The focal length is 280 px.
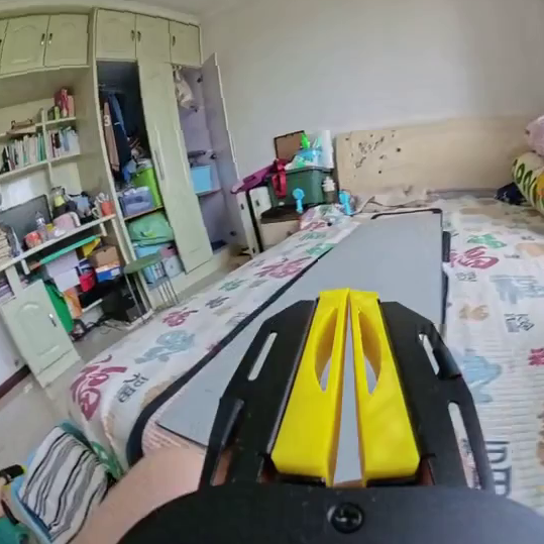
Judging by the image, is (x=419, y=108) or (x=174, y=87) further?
(x=174, y=87)

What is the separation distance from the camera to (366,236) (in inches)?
62.31

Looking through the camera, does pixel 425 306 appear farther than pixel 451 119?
No

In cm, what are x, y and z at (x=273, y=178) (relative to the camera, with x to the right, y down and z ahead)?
(-2.0, -102.5, 310.4)

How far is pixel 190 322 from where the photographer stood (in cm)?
111.1

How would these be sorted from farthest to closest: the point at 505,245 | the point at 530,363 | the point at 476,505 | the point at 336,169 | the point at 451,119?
1. the point at 336,169
2. the point at 451,119
3. the point at 505,245
4. the point at 530,363
5. the point at 476,505

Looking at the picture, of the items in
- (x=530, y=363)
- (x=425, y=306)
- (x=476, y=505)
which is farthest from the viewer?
(x=425, y=306)

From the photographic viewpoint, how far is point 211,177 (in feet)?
13.187

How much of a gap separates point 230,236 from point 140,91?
227.4cm

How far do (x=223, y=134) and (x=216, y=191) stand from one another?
0.787 meters

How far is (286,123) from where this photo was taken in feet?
10.347

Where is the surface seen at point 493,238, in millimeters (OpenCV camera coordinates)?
(1033, -189, 1083)

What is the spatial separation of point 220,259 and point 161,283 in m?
0.936

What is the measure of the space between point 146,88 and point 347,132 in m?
2.420

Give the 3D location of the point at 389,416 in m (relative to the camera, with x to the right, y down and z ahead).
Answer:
(0.028, 0.036, 0.062)

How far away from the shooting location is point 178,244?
353.0cm

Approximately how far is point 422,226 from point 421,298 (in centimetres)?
95.4

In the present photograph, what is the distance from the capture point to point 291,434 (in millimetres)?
64

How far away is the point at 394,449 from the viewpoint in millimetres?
54

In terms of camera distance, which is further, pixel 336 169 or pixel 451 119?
pixel 336 169

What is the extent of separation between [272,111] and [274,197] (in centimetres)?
107.1

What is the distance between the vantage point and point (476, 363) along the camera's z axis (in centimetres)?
47.1

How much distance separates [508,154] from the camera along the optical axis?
1902mm
